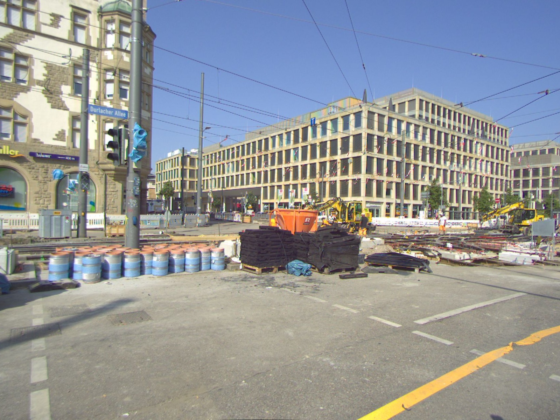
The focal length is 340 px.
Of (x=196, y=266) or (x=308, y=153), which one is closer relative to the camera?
(x=196, y=266)

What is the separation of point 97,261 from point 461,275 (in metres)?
7.96

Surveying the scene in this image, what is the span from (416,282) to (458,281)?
99 cm

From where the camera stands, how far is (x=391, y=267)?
8.67 meters

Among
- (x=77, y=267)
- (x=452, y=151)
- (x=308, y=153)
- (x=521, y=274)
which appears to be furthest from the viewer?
(x=452, y=151)

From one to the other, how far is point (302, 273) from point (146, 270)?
3.49 metres

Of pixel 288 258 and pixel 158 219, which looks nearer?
pixel 288 258

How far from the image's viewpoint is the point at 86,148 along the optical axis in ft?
79.5

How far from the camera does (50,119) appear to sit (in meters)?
22.8

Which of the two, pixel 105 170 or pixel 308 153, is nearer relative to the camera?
pixel 105 170

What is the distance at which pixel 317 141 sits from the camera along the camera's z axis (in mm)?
68140

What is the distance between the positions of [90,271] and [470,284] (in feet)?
24.8

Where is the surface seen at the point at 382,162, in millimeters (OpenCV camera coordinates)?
(18235, -8087, 62711)

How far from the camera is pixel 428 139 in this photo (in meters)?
72.5

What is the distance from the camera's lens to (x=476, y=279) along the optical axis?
7862 mm

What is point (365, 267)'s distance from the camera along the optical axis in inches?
343

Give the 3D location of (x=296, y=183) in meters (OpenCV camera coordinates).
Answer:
(3.48, -5.23, 72.41)

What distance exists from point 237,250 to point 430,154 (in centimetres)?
7171

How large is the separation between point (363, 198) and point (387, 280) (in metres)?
53.6

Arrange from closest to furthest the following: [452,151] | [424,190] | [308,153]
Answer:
[424,190]
[308,153]
[452,151]

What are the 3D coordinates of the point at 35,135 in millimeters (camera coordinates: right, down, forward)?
(-16447, -4833, 22387)

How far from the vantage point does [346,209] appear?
32.5 meters

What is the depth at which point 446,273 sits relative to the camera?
8357 millimetres
